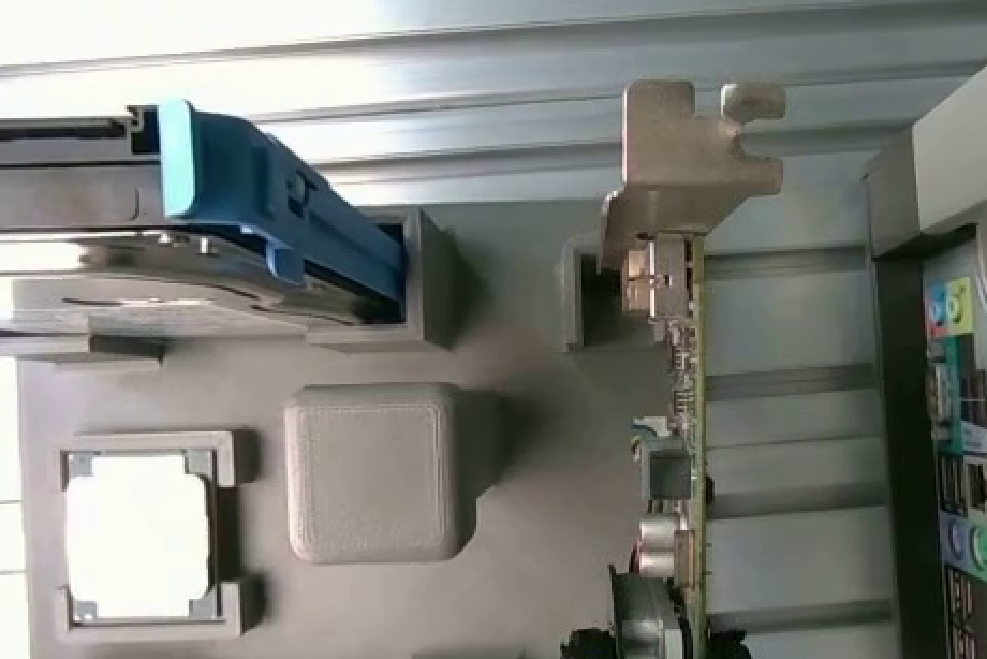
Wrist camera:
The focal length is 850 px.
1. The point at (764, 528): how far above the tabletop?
0.000 metres
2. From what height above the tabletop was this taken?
0.279 metres
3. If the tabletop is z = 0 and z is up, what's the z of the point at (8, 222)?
0.153 metres
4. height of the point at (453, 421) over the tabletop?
0.142 metres
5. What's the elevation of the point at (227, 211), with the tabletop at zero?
0.156 metres
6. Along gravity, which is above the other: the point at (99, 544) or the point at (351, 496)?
the point at (351, 496)
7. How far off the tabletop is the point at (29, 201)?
0.153 metres
